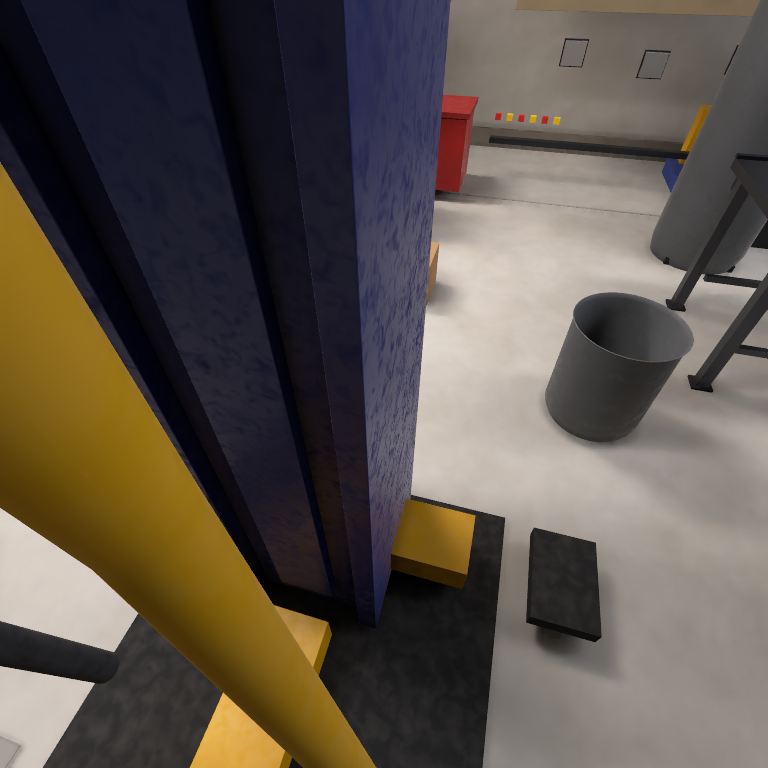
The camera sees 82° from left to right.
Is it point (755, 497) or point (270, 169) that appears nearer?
point (270, 169)

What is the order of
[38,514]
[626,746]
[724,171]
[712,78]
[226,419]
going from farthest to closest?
1. [712,78]
2. [724,171]
3. [626,746]
4. [226,419]
5. [38,514]

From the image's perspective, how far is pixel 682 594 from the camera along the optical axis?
5.153ft

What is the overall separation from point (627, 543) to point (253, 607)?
73.92 inches

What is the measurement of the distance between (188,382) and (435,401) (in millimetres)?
1518

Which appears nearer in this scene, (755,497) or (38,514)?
(38,514)

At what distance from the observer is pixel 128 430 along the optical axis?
0.115 metres

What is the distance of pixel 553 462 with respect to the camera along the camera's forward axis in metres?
1.965

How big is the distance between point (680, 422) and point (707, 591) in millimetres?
828

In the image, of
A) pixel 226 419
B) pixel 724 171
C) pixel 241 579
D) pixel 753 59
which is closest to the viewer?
pixel 241 579

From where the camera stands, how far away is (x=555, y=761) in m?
1.254

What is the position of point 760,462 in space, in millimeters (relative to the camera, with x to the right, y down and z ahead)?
(1684, 351, 1962)

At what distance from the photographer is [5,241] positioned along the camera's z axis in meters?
0.075

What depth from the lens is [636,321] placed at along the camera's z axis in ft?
6.549

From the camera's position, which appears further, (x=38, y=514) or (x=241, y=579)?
(x=241, y=579)

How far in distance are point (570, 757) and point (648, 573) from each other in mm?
682

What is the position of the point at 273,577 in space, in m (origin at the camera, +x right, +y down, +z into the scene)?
(-0.394, 0.691, 1.566)

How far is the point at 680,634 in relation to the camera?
1481 mm

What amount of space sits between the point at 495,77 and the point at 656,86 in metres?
1.527

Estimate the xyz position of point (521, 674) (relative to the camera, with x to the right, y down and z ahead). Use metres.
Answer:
(0.439, 0.928, 1.402)

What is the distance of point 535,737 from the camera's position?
4.238ft

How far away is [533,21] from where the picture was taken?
162.37 inches

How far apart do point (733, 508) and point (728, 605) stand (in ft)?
1.432
